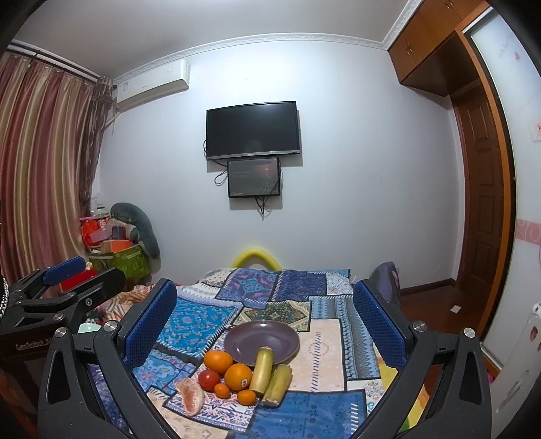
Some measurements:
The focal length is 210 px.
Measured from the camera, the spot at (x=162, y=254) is 1749 millimetres away.
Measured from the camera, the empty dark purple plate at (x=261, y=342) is 497 millimetres away.
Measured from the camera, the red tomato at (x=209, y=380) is 328 millimetres away.
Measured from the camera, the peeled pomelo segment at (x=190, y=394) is 290 millimetres away.
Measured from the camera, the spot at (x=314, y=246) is 1613 millimetres away.
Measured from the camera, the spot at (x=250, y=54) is 1448 millimetres away.
